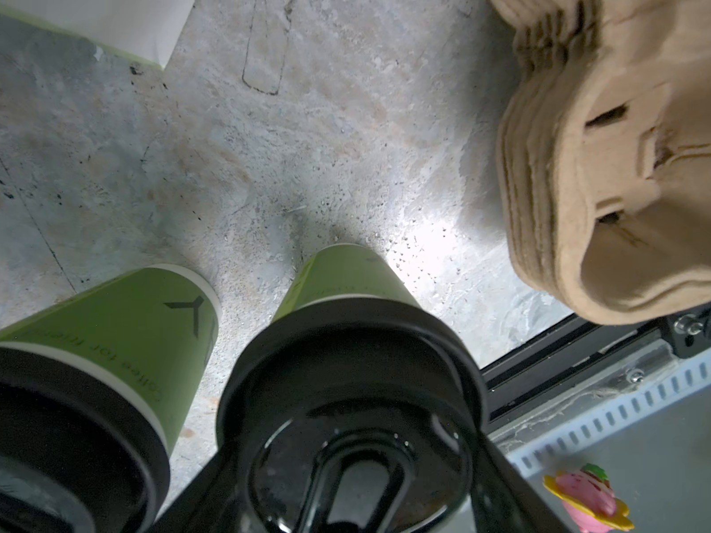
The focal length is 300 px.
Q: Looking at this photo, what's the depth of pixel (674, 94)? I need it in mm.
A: 133
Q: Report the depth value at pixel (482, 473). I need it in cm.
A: 7.4
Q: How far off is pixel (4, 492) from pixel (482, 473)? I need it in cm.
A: 12.7
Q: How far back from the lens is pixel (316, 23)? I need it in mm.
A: 149
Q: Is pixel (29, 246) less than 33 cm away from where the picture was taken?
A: yes
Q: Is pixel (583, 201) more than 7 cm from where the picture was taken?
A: yes
